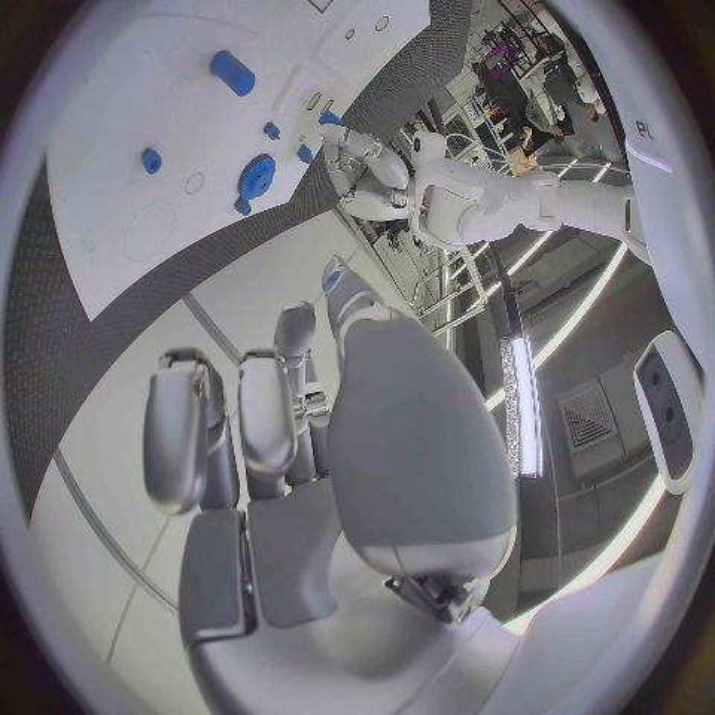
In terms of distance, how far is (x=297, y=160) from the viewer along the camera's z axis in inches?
11.01

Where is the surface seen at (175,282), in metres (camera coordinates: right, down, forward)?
(-0.279, -0.098, 0.239)

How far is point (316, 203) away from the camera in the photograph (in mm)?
557

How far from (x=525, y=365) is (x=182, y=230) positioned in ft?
2.723

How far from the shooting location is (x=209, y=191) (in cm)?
17.6

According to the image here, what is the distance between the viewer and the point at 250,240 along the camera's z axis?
0.394 m

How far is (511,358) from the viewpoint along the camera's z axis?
0.523m

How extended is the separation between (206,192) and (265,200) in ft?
0.521

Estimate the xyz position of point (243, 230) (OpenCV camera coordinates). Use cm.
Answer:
(-21.1, -20.4, 33.3)

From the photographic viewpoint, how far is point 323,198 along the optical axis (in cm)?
56.6

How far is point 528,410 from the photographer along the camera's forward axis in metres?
0.446

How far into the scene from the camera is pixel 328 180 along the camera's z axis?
0.472 m

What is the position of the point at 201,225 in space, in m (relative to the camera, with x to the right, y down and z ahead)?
(-0.207, -0.149, 0.211)

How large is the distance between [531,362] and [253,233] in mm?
807

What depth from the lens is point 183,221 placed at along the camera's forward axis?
0.173 meters
